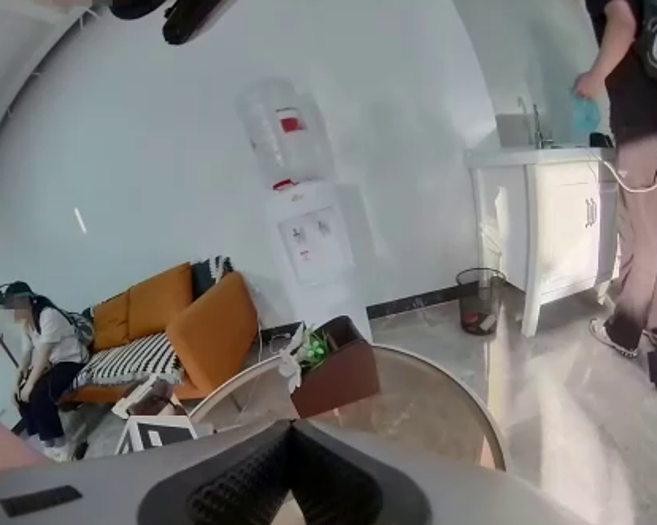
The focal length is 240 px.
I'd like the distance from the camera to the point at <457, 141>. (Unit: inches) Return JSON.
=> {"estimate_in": 46.1}
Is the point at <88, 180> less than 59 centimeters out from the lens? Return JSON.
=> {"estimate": false}
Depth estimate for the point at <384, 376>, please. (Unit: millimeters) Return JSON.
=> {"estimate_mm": 419}
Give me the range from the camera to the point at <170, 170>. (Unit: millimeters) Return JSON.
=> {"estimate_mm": 1190}
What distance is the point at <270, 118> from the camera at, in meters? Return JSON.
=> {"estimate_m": 0.908}
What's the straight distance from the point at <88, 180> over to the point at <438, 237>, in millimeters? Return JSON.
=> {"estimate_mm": 2293}
